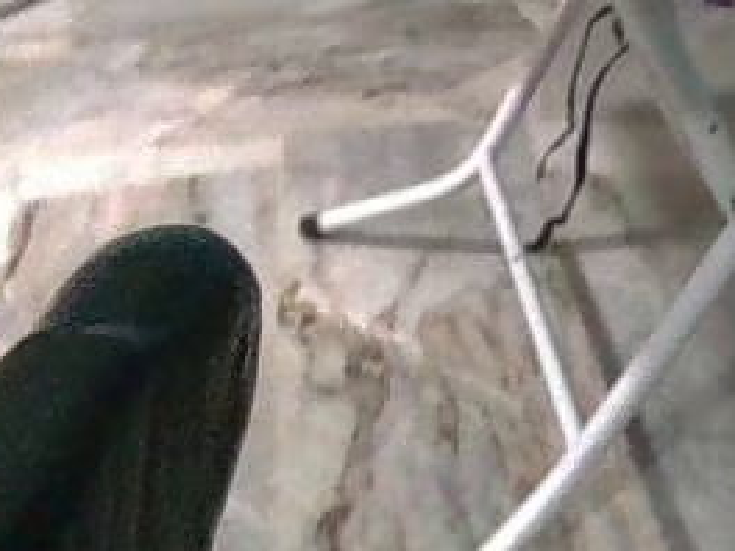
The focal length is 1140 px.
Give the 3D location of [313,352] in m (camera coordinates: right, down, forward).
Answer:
(-0.052, 0.077, 1.150)

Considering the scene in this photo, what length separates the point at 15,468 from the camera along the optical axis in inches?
2.65

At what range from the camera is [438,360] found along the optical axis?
44.30 inches

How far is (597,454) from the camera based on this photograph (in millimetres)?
823

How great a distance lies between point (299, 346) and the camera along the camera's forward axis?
1159 mm

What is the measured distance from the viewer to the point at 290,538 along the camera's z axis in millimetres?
990

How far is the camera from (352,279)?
48.19 inches

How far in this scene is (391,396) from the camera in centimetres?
109.5

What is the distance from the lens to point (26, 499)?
65 mm

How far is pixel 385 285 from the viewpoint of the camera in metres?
1.211

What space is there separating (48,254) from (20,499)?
1.287 meters

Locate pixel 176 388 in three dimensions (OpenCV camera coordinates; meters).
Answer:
(-0.013, 0.008, 0.083)

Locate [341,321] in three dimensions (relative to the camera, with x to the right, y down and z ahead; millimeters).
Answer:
(-25, 48, 1180)
